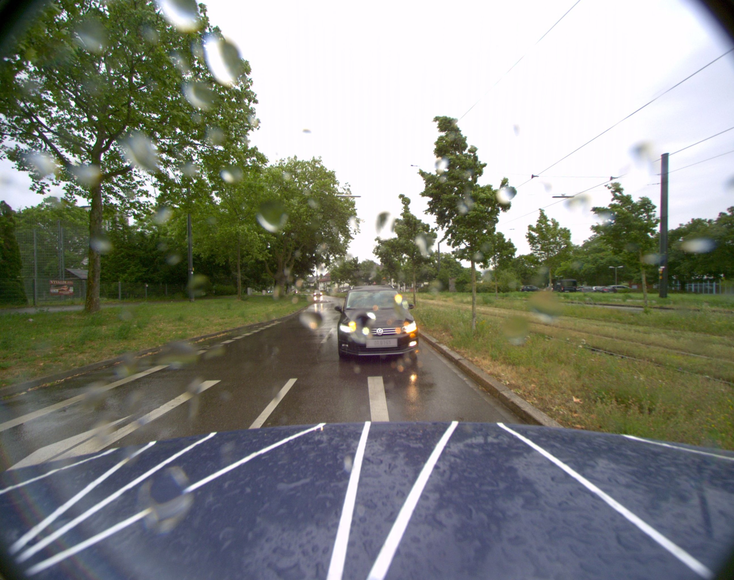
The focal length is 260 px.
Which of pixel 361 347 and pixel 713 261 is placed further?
pixel 713 261

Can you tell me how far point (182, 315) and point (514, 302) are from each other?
19916 millimetres

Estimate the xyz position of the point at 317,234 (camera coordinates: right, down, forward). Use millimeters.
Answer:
(-5897, -6744, 30075)

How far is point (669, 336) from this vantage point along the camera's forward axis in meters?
8.08

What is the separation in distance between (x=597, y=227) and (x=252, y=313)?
1966 centimetres

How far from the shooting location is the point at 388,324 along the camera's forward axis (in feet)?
17.5

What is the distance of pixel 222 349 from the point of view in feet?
25.0

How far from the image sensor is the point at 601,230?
41.4ft

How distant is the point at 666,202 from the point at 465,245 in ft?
79.6

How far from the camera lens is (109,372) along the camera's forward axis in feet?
18.9

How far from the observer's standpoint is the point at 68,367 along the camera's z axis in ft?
18.0

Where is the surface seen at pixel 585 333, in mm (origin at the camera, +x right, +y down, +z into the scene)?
(7230, 1356, 8600)

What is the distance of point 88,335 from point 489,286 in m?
44.1

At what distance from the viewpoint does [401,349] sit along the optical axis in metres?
5.06

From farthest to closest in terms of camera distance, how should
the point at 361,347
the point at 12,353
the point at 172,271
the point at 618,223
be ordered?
the point at 172,271
the point at 618,223
the point at 12,353
the point at 361,347

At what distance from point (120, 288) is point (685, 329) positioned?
101 feet

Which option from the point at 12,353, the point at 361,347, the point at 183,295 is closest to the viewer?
the point at 361,347

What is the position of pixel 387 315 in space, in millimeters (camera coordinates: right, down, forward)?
(455, 534, 6033)

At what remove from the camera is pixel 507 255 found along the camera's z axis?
2157cm

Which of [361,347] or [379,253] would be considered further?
[379,253]

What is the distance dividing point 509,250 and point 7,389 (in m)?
26.4

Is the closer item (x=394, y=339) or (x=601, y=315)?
(x=394, y=339)

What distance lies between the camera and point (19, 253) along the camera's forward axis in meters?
14.0
